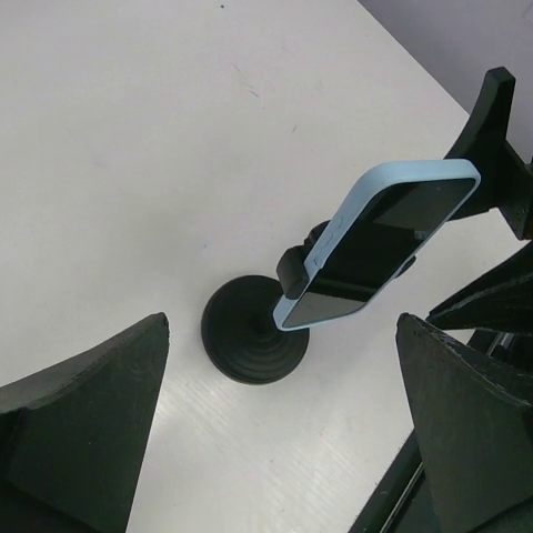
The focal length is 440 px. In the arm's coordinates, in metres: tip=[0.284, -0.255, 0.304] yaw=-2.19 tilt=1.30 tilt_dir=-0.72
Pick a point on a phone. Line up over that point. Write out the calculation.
Phone: at (396, 205)
Where the gripper would land: (176, 405)
Offset right in the picture ≈ 0.063 m
Offset up in the picture ≈ 0.070 m
Picture right, in the arm's axes = (cos(yaw), sin(yaw)) = (cos(-2.19), sin(-2.19)) = (-0.580, -0.814)
Picture up, in the arm's axes = (-sin(yaw), cos(yaw)) = (0.814, -0.580)
Move = offset right * picture right + offset up * picture up = 0.063 * (-0.580, -0.814) + 0.070 * (0.814, -0.580) = (0.020, -0.092) m
Target = tip + move = (0.284, -0.255) + (0.020, -0.092) = (0.304, -0.347) m
Length of the move = sqrt(0.020^2 + (-0.092)^2) = 0.094 m
Lined up before the move (within 0.02 m)? 0.094 >= 0.02, so no
